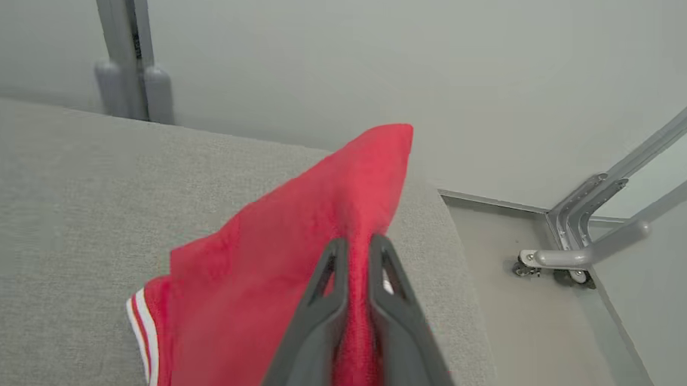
How far from the camera would you say the metal frame leg at (578, 257) is (m)? Roughly is fine. Leave out the unit. Answer: 0.83
Based on this photo, what's the distance between the point at (664, 373) and the metal frame leg at (578, 257) (m)? Roughly is fine. Leave out the unit. Answer: 0.27
The point at (527, 305): how much farther than the point at (45, 347) (m)? Roughly is fine. Leave out the unit. Answer: 0.55
Guess how far the point at (647, 362) is from the lens. Answer in m. Roughly is fine. Leave out the unit. Answer: 0.67
I'd like the distance from the camera to the point at (17, 341). Answer in m. Roughly is fine. Leave out the unit. Answer: 0.24
